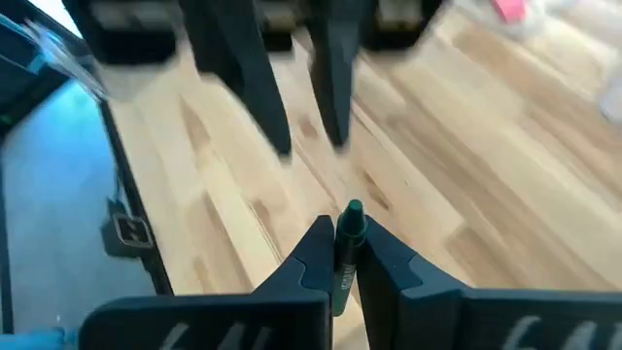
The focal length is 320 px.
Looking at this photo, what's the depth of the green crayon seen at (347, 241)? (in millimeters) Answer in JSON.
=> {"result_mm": 85}
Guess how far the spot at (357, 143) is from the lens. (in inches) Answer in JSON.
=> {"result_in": 14.7}
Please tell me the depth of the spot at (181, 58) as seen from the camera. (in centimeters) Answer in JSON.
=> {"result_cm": 53.5}
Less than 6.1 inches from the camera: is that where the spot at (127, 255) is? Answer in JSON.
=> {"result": false}
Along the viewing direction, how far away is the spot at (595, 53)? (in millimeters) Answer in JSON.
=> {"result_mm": 322}
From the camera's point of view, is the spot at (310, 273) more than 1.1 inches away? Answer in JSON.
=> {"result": true}
